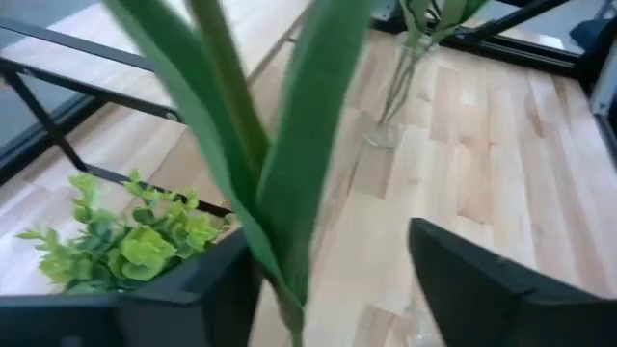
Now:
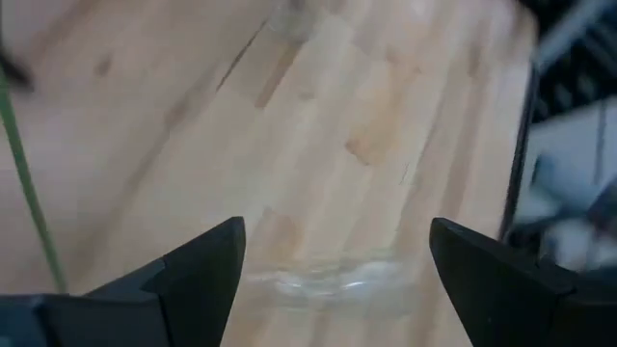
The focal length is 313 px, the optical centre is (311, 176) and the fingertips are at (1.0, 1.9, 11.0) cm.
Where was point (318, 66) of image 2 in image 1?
[412, 160]
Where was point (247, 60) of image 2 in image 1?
[361, 168]
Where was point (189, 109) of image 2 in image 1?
[333, 210]
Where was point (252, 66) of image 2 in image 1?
[366, 171]
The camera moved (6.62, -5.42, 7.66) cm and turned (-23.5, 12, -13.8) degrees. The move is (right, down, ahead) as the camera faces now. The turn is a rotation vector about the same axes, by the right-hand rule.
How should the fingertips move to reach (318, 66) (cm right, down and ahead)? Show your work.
Same point in image 1: (412, 160)
Lens distortion: small
Without the rotation = (412, 160) rotated by (23.5, -12, 13.8) degrees = (366, 45)
Disparity in x = 366 − 318 = 48 px
Pixels from centre = 366 − 311 = 55 px
Depth = (focal length × move right − pixels from centre × move ahead) / disparity = (313 × 6.62 − 55 × 7.66) / 48 = (2072.06 − 421.3) / 48 = 1650.76 / 48 = 34.4 cm
Right of the camera = (x − centre x) × depth / focal length = (318 − 311) × 34.4 / 313 = 0.8 cm
Down from the camera = (y − centre y) × depth / focal length = (66 − 176) × 34.4 / 313 = -12.1 cm
Offset = (right, down, depth) − fingertips = (0.8, -12.1, 34.4) − (1.0, 1.9, 11.0) = (-0.2, -14.0, 23.4) cm
Between the fingers? no
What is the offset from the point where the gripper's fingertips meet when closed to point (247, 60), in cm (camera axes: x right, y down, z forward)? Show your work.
Same point in image 1: (361, 168)
Lens distortion: small
Without the rotation = (361, 168) rotated by (23.5, -12, 13.8) degrees = (313, 38)
Disparity in x = 313 − 247 = 66 px
Pixels from centre = 313 − 311 = 2 px
Depth = (focal length × move right − pixels from centre × move ahead) / disparity = (313 × 6.62 − 2 × 7.66) / 66 = (2072.06 − 15.32) / 66 = 2056.74 / 66 = 31.2 cm
Right of the camera = (x − centre x) × depth / focal length = (247 − 311) × 31.2 / 313 = -6.4 cm
Down from the camera = (y − centre y) × depth / focal length = (60 − 176) × 31.2 / 313 = -11.6 cm
Offset = (right, down, depth) − fingertips = (-6.4, -11.6, 31.2) − (1.0, 1.9, 11.0) = (-7.4, -13.5, 20.2) cm
Between the fingers? no
